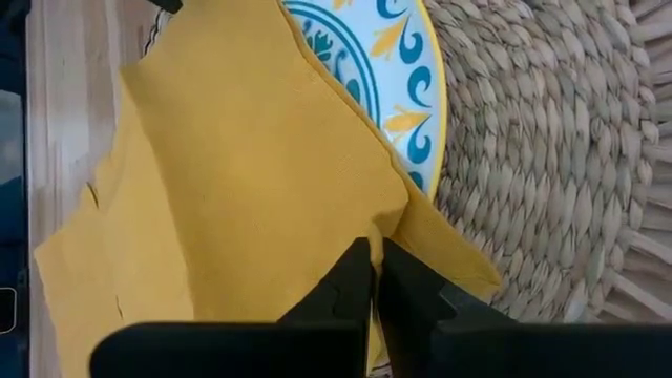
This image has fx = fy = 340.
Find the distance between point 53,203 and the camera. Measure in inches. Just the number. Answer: 13.3
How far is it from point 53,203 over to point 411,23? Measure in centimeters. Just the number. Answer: 38.3
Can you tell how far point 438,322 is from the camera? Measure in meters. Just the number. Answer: 0.057
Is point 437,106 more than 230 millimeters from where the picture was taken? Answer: No
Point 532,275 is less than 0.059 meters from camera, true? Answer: No
